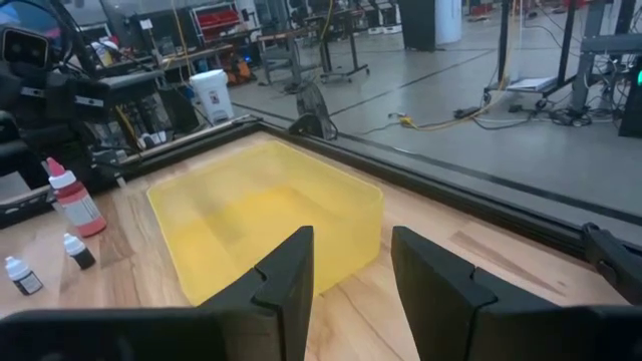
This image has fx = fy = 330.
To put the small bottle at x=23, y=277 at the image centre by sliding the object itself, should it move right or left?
right
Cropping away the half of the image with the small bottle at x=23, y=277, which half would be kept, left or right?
right
